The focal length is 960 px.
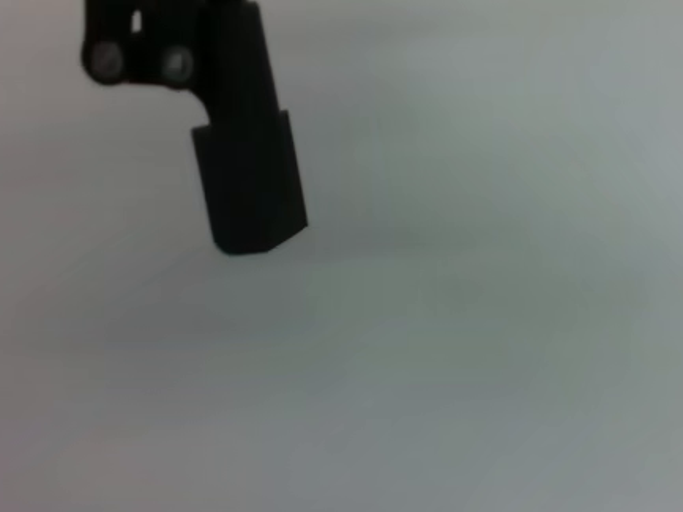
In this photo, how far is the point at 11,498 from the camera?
224mm

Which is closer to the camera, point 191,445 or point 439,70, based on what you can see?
point 191,445

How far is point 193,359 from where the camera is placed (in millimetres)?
235

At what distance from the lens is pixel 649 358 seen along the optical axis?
0.223 meters

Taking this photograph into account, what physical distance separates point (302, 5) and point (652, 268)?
125mm

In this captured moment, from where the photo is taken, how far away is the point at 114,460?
0.740 ft

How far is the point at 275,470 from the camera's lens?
0.220 m

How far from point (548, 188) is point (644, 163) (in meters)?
0.026

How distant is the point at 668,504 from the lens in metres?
0.208

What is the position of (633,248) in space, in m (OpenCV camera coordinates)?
(0.072, -0.002, 0.236)

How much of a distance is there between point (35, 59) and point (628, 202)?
169 millimetres

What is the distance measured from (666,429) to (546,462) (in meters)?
0.029

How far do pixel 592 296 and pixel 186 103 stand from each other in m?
0.122

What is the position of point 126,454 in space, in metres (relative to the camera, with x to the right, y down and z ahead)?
(-0.050, 0.046, 0.226)

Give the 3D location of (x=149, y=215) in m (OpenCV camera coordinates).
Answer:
(-0.050, -0.011, 0.255)

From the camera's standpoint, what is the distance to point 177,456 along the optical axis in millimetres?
224

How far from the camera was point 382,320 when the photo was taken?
234mm

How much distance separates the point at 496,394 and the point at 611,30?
111 mm

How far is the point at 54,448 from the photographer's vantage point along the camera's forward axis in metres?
0.228

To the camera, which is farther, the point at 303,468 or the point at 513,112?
the point at 513,112

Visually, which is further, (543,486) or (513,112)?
(513,112)
